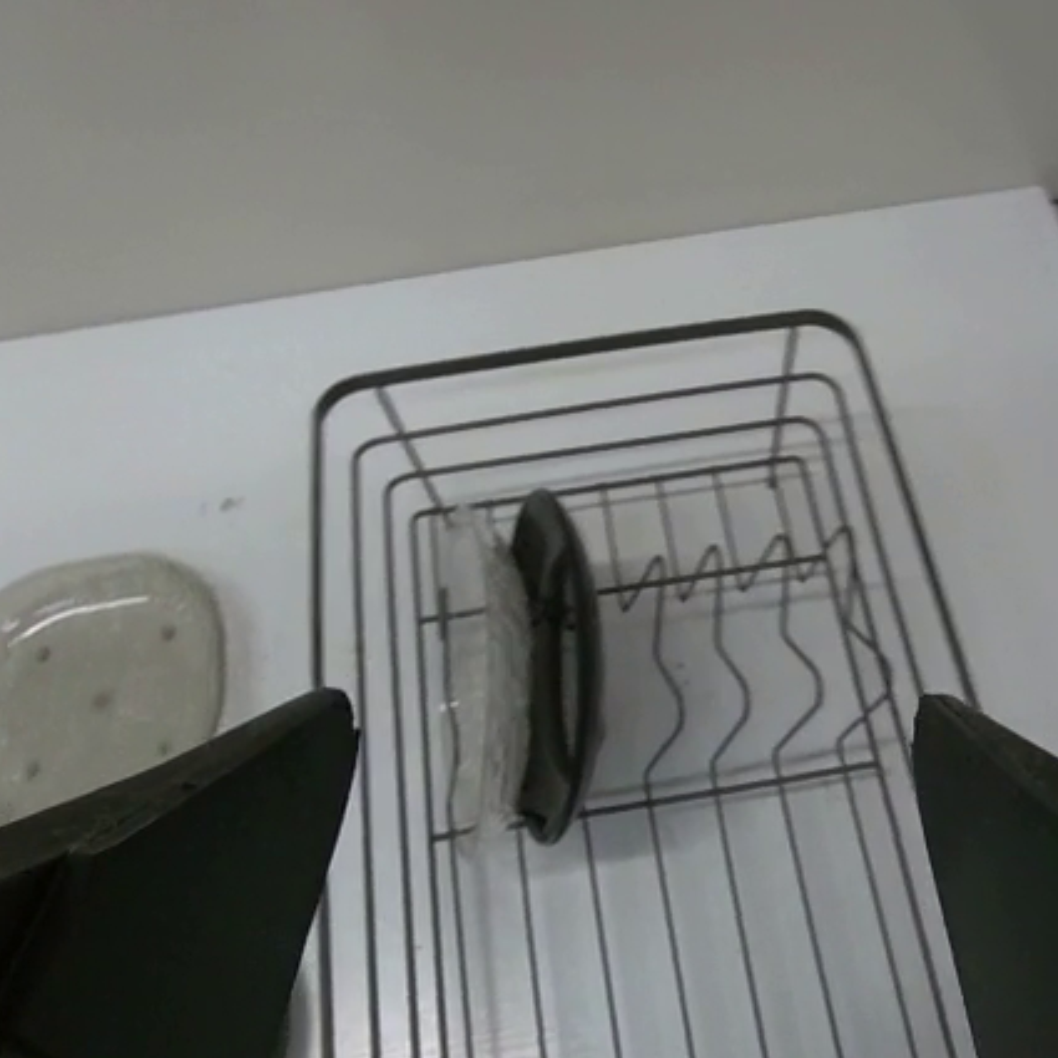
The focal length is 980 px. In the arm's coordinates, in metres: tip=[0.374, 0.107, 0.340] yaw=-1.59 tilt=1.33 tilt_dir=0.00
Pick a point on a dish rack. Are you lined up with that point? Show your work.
Dish rack: at (698, 994)
Spot straight below the gripper: (700, 951)
Error right in the picture ~ -0.001 m
Error up in the picture ~ -0.018 m
Picture right, in the arm's axes = (cos(yaw), sin(yaw)) = (cos(-1.59), sin(-1.59)) = (-0.019, -1.000)
Picture up, in the arm's axes = (-sin(yaw), cos(yaw)) = (1.000, -0.019)
Move = error right * picture right + error up * picture up = -0.001 * (-0.019, -1.000) + (-0.018) * (1.000, -0.019) = (-0.018, 0.001) m
Target = tip + move = (0.374, 0.107) + (-0.018, 0.001) = (0.356, 0.108) m
Length of the move = sqrt((-0.018)**2 + 0.001**2) = 0.018 m
Lined up (within 0.02 m)? 0.018 < 0.02, so yes
